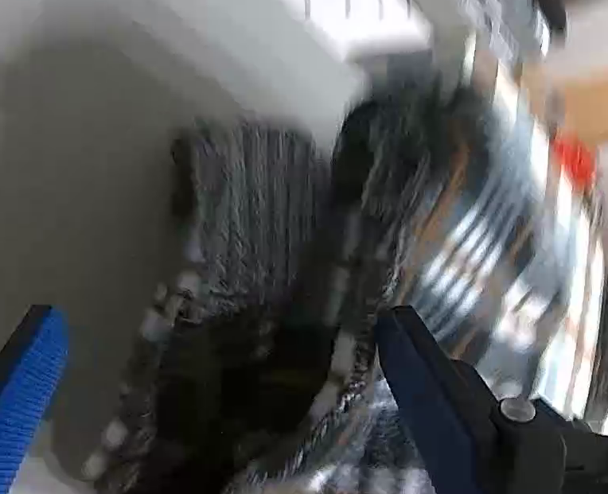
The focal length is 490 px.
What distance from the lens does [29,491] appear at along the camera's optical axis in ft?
0.522

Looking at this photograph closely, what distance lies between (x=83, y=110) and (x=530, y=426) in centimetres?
19.8

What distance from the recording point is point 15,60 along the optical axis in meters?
0.168

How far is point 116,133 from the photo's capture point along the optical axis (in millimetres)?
199

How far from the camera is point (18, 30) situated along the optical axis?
6.62 inches

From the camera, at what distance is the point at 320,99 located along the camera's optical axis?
28.3 cm

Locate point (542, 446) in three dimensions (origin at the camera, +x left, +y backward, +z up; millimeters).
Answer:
(-37, -64, -31)

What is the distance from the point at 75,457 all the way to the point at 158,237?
10.5cm

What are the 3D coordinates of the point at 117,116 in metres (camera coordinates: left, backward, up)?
(0.082, -0.199, 0.057)

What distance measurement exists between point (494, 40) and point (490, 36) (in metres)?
0.017

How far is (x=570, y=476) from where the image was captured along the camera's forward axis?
64 mm

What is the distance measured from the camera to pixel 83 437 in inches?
7.07

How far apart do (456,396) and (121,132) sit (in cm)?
17.8

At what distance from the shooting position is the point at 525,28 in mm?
1075

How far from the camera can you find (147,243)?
207 mm

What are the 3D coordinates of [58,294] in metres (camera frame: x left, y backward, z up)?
(0.098, -0.180, -0.022)
